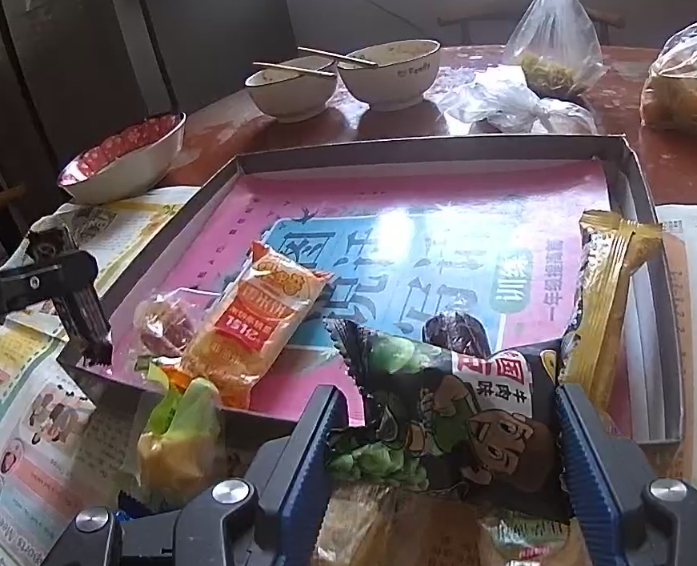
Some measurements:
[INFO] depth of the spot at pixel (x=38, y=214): 117 centimetres
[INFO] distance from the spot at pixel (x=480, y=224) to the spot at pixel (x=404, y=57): 34 centimetres
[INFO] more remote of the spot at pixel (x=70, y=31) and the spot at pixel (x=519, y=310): the spot at pixel (x=70, y=31)
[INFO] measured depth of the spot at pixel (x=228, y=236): 35 centimetres
